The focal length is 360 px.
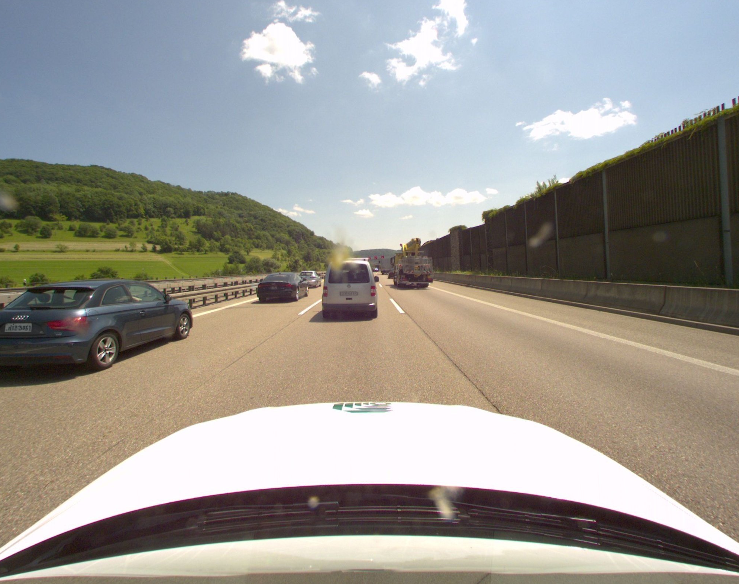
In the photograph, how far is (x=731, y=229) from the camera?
10.4 metres

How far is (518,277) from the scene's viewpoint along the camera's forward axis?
20.0 m

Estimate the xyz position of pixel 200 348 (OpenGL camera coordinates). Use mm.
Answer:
(-3384, -1092, -7119)

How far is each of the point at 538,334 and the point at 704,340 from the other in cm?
297

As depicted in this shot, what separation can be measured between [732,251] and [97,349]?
1535 cm

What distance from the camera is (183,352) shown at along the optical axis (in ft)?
22.1

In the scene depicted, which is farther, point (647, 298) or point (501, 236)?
point (501, 236)

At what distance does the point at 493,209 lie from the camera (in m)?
29.5

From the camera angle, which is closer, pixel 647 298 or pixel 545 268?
pixel 647 298

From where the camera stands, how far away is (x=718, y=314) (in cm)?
880

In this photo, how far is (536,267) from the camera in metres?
22.4

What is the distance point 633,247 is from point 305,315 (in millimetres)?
12789

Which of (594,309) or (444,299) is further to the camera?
(444,299)

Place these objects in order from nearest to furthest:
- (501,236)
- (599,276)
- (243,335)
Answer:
(243,335)
(599,276)
(501,236)

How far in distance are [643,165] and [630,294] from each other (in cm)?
527

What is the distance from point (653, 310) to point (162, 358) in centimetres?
1252

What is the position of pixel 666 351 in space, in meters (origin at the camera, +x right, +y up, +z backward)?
(5.15, -0.99, -6.52)

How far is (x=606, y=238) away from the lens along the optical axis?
15679 mm

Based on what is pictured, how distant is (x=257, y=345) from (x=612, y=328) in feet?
26.9

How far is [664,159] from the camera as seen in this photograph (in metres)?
12.3

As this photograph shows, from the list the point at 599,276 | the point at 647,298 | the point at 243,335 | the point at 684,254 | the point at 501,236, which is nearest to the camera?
the point at 243,335

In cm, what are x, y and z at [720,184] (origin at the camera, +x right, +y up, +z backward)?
(1020, 311, -1064)

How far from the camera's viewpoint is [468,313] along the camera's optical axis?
1191 cm
